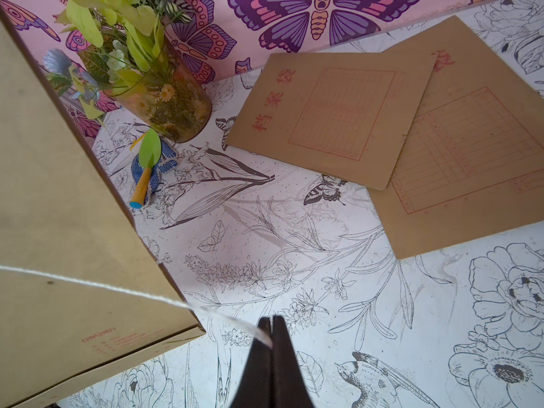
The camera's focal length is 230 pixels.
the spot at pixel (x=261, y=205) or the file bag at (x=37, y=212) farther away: the spot at pixel (x=261, y=205)
